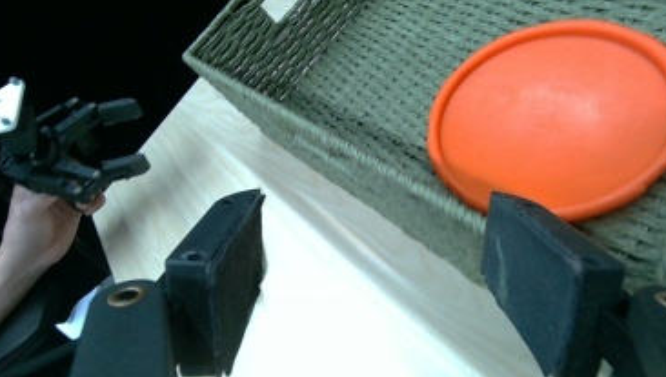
Input: Tell me the distance from the camera to the disc @ column 561, row 113. Give it in m. A rough figure will do. Digits only.
Output: 0.25
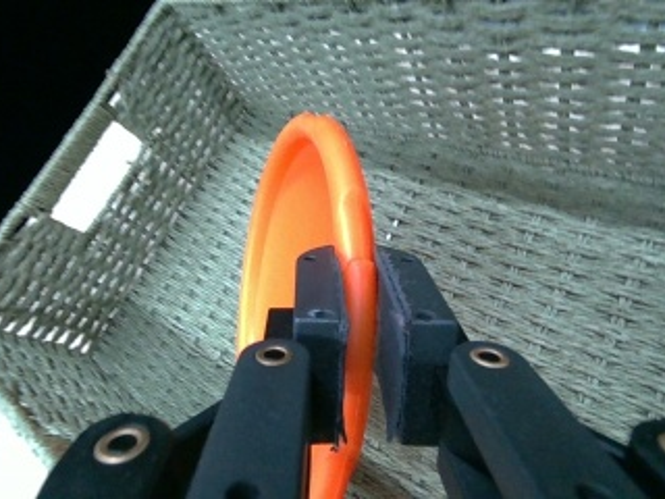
Input: Tell me the distance from the camera to the basket floor @ column 533, row 281. Give it in m. A rough figure will do. Digits only.
Output: 0.24
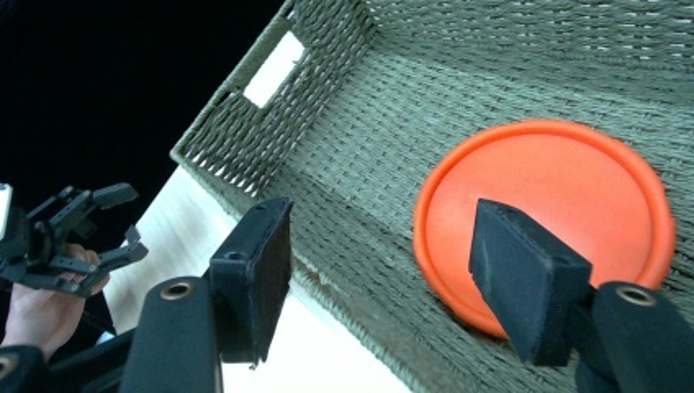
Input: Tell me the distance from the camera to the basket floor @ column 352, row 189. Give it in m. A rough figure will do. Digits only.
Output: 0.35
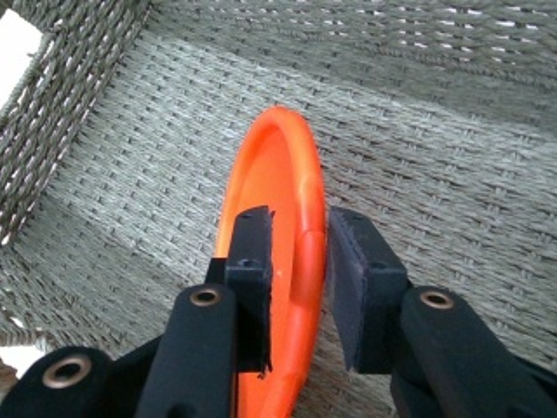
Input: Tell me the distance from the camera to the spot at column 124, row 303. Give it in m. A rough figure will do. Digits only.
Output: 0.26
